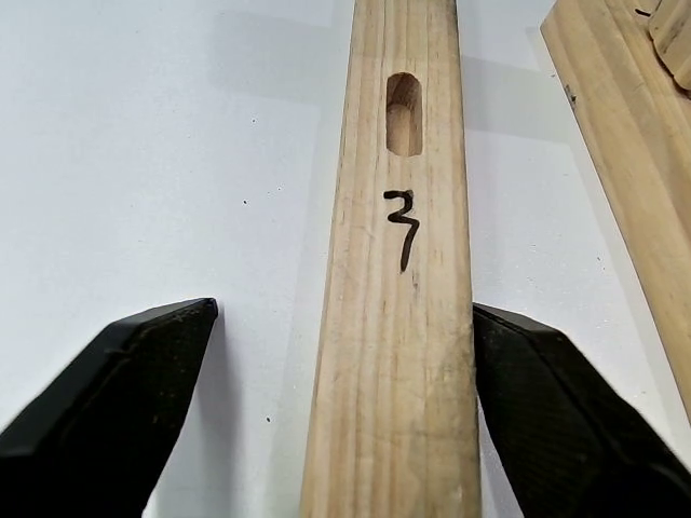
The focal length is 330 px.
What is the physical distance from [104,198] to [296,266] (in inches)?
2.60

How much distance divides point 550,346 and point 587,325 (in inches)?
2.53

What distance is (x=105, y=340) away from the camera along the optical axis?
0.206 feet

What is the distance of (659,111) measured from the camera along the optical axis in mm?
117

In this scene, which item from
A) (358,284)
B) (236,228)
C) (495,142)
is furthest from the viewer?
(495,142)

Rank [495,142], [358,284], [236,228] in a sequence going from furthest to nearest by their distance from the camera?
[495,142] > [236,228] > [358,284]

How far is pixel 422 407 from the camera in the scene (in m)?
0.072

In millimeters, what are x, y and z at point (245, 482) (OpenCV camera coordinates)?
(-26, 52, 86)

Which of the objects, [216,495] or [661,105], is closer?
[216,495]

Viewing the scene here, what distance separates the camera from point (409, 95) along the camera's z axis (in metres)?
0.112

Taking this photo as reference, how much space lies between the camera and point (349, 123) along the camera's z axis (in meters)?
0.100

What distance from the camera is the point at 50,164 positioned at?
0.353ft

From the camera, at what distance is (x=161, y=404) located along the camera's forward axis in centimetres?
7.1

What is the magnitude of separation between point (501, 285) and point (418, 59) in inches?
3.19

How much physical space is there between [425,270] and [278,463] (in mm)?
64

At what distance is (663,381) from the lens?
10.9 cm

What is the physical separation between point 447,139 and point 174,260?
0.092 metres

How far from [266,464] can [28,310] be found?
80 mm

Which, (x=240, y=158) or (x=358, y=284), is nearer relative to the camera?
(x=358, y=284)

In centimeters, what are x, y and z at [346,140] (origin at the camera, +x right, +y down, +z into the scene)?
(0.0, -4.3, 9.8)

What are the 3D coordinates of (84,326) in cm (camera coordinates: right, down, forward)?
(-7.3, 1.2, 9.3)

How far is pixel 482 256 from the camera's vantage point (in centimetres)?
11.4

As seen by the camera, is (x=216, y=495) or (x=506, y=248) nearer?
(x=216, y=495)
